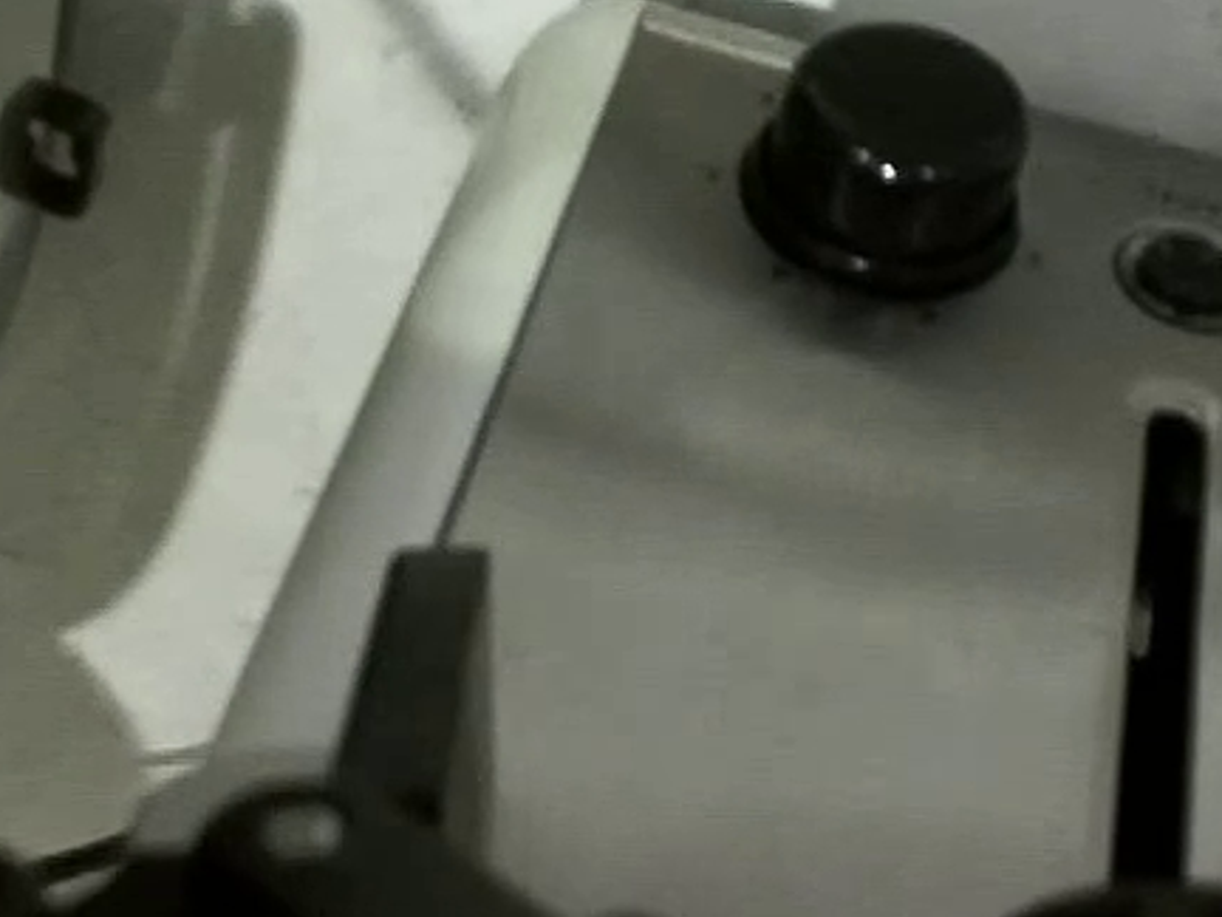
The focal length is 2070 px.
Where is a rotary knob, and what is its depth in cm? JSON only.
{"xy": [900, 159], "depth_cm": 20.3}
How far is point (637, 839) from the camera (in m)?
0.17
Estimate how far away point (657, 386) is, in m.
0.20
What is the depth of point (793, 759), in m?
0.17
